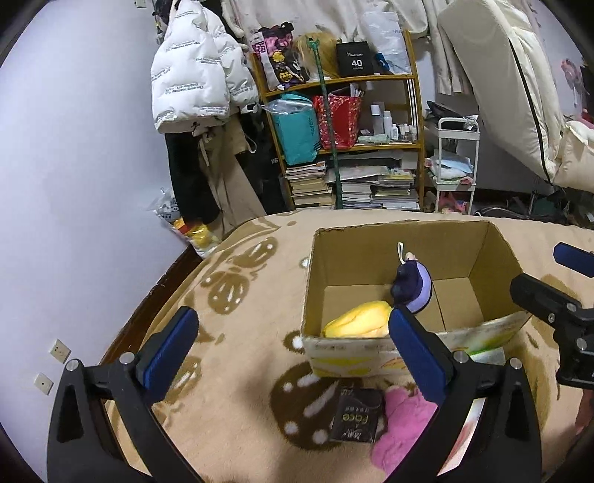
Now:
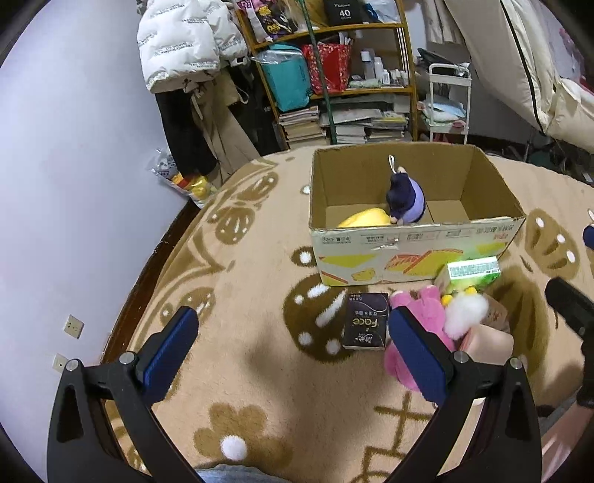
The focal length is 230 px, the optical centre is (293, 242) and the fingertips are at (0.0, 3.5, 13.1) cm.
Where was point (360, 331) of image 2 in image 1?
[350, 426]
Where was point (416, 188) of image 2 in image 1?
[424, 275]
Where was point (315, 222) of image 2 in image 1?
[308, 325]
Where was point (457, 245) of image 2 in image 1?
[463, 343]
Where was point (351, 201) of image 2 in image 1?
[352, 281]
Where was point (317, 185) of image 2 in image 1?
[316, 267]
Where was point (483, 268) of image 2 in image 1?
[487, 359]
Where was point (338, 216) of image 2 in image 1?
[336, 310]
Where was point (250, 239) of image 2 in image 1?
[243, 313]
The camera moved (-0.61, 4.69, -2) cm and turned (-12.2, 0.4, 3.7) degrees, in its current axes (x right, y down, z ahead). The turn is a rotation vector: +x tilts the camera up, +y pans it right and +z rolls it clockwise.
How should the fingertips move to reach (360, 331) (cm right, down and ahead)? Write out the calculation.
Match in image 1: (350, 426)
Lens distortion: too large to triangulate
Depth ~ 22.8 cm
Right of the camera ~ 7.3 cm
Down from the camera ~ 9.5 cm
Offset = (right, down, depth) - fingertips = (7.3, 9.5, 22.8) - (0.0, 3.5, 13.1) = (7.3, 6.0, 9.7) cm
Would the fingertips close on that exact spot? no
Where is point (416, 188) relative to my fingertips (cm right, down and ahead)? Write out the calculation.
Match in image 1: (424, 275)
Lens distortion: too large to triangulate
Depth ~ 26.0 cm
Right of the camera ~ 15.9 cm
Down from the camera ~ -6.9 cm
Offset = (right, down, depth) - fingertips = (15.9, -6.9, 26.0) - (0.0, 3.5, 13.1) = (15.9, -10.4, 12.9) cm
Would the fingertips close on that exact spot? no
